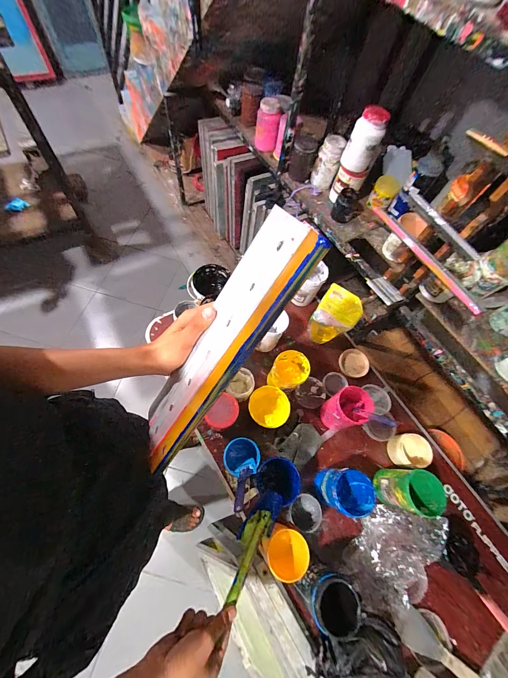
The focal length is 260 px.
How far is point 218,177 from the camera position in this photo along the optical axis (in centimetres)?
144.8

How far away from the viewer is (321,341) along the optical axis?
34.46 inches

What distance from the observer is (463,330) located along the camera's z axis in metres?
0.874

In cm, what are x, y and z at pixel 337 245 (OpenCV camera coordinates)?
(31.9, -35.8, 101.4)

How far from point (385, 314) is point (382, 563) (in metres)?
0.696

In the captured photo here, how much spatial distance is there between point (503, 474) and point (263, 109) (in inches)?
75.18

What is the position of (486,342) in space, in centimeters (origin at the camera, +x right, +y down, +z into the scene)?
(75.3, 1.1, 85.6)

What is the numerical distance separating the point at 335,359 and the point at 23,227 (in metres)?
1.813

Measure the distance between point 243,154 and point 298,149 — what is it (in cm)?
41.3

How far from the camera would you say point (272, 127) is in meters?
1.086

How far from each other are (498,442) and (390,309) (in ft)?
3.390

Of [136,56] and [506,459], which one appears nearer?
[506,459]

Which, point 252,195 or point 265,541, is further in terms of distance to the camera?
point 252,195

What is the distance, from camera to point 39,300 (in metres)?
1.600

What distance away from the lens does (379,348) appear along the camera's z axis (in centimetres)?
149.7

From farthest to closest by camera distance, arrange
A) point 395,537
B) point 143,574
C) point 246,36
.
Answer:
point 143,574, point 246,36, point 395,537

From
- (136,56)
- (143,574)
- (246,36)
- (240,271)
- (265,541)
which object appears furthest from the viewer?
(136,56)

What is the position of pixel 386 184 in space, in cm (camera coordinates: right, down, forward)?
(50.7, -58.9, 100.9)

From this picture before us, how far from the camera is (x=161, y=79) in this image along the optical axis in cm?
125.5

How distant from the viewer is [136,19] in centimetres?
122.1

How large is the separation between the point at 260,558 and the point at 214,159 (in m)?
1.594

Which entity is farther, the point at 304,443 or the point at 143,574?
the point at 143,574

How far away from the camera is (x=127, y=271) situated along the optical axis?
1757mm
